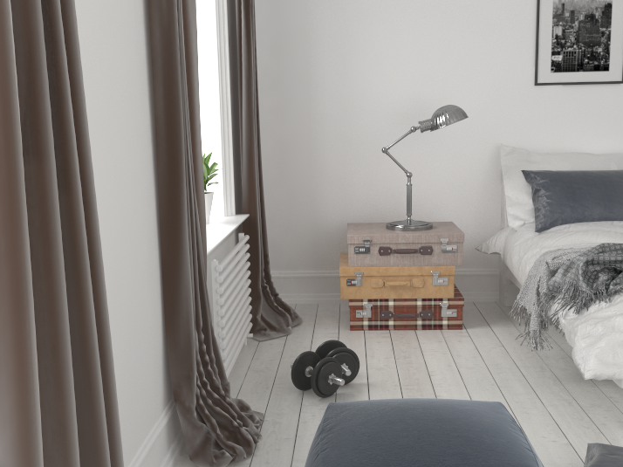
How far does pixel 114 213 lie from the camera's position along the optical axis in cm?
213

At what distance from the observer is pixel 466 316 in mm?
4651

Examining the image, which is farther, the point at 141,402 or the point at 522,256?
the point at 522,256

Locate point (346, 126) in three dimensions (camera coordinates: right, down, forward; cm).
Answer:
(22, -68, 493)

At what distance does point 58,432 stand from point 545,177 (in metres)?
3.68

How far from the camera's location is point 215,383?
111 inches

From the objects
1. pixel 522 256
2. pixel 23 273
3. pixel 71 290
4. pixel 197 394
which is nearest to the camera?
pixel 23 273

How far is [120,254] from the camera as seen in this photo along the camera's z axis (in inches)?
85.7

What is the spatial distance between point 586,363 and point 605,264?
0.61 m

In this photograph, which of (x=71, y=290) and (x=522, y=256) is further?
(x=522, y=256)

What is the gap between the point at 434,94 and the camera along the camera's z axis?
16.0 feet

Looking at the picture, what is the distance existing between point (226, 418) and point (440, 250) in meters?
1.93

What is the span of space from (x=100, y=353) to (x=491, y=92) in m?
3.90

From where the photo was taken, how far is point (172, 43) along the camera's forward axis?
2529mm

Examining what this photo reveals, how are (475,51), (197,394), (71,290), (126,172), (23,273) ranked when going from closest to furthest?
(23,273) < (71,290) < (126,172) < (197,394) < (475,51)

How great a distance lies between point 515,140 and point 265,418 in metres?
2.67

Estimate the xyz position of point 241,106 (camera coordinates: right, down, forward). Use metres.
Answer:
(-0.38, -0.69, 4.26)

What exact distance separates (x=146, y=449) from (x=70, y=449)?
1.11 m

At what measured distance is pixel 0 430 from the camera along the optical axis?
1.16 meters

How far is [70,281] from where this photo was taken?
4.46 ft

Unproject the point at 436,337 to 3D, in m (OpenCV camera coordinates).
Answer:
(0.68, 0.57, 4.21)

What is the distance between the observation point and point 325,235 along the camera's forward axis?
5.03 metres
